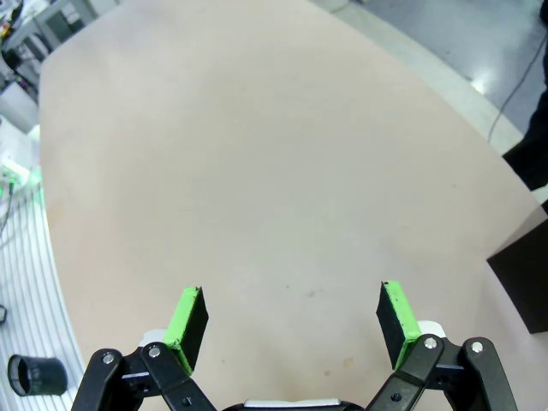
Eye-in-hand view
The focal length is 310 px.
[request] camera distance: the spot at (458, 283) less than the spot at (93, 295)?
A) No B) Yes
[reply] B)
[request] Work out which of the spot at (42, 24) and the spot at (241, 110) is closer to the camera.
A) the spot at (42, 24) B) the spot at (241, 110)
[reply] B)
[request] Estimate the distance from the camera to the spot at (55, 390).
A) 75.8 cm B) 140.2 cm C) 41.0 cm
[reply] C)
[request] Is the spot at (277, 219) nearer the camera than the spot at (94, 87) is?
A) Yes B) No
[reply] A)
